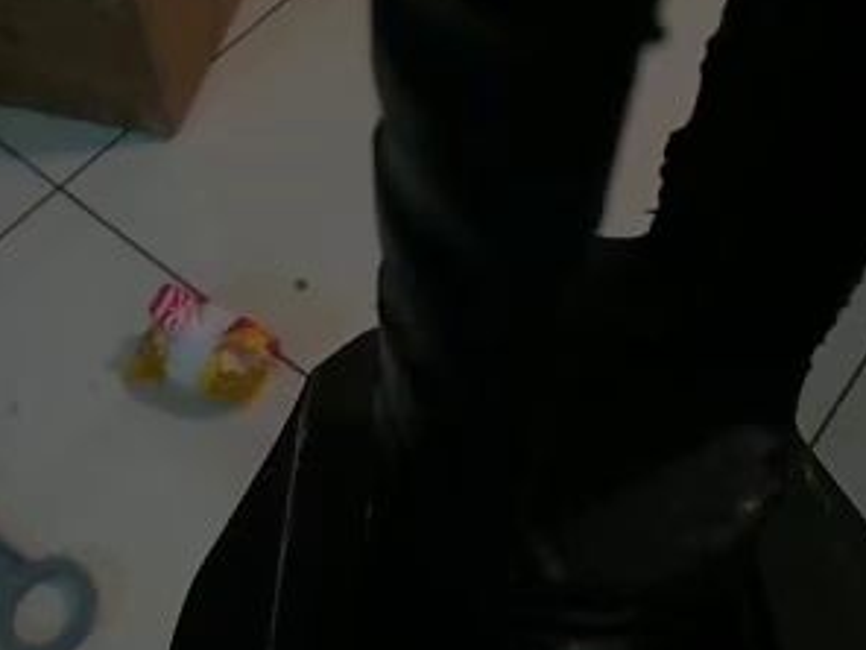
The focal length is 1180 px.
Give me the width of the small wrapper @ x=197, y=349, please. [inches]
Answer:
Approximately 2.4 inches
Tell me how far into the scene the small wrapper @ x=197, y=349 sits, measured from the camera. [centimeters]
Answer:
Approximately 79.3 centimeters
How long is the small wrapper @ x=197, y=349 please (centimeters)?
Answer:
Approximately 8.8 centimeters
